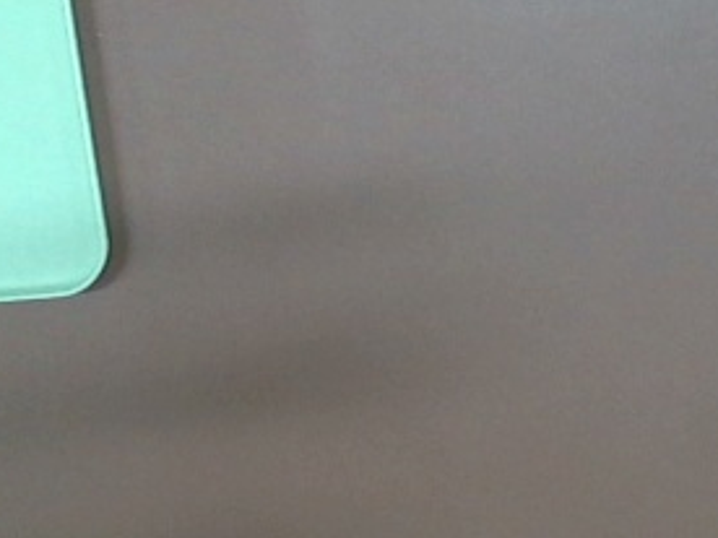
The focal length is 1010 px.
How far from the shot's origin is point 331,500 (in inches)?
26.85

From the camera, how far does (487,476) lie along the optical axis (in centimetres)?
66.7

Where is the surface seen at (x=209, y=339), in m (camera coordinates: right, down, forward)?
(-0.096, 0.045, 0.666)

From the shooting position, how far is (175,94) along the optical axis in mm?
633

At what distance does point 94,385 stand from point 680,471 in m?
0.391

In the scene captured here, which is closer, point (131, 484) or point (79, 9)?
point (79, 9)

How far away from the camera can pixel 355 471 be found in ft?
2.217

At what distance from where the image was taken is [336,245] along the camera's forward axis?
64.3 cm

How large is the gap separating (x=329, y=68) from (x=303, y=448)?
9.82 inches

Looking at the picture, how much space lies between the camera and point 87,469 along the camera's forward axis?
69.5 centimetres

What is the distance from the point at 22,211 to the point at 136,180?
0.077 m

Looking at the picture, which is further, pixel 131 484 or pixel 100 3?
pixel 131 484

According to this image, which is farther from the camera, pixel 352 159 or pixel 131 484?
pixel 131 484

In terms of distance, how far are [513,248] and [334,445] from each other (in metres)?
0.178

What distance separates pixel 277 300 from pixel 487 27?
218 mm

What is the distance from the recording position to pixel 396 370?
65.8 cm

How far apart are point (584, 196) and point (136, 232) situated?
0.285m

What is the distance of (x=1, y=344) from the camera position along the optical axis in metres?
0.681

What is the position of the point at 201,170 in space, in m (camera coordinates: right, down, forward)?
(-0.098, -0.062, 0.642)

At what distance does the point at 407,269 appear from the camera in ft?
2.105

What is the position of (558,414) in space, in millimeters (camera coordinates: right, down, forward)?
(130, 95, 653)
